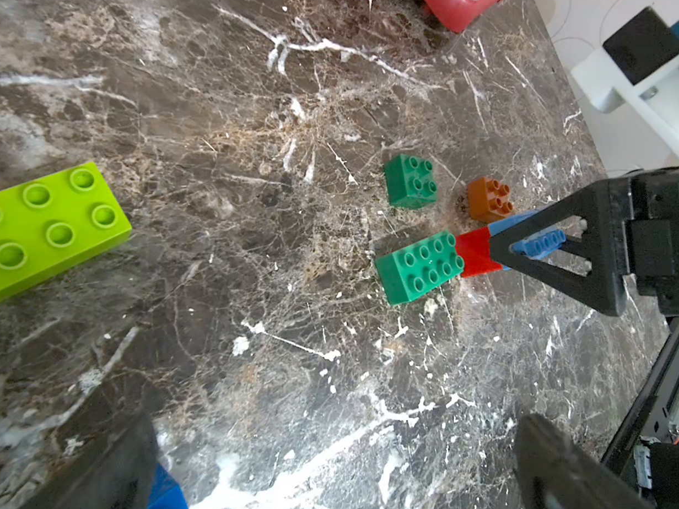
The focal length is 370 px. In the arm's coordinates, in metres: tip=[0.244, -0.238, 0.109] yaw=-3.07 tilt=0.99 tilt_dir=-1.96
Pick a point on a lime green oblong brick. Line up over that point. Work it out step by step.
Lime green oblong brick: pixel (6, 238)
Going straight down, the gripper lands at: (209, 412)
Error right in the picture ≈ -0.086 m
Error up in the picture ≈ 0.057 m
Picture right, in the arm's axes = (cos(yaw), sin(yaw)) = (cos(-3.07), sin(-3.07)) = (-0.997, -0.072)
Picture up, in the arm's axes = (-sin(yaw), cos(yaw)) = (0.072, -0.997)
Move = error right * picture right + error up * picture up = -0.086 * (-0.997, -0.072) + 0.057 * (0.072, -0.997) = (0.090, -0.051) m
Goal = tip + move = (0.244, -0.238) + (0.090, -0.051) = (0.334, -0.289) m
Length of the move = sqrt(0.090^2 + (-0.051)^2) = 0.103 m
Lined up to begin with (within 0.02 m)? 0.103 >= 0.02, so no
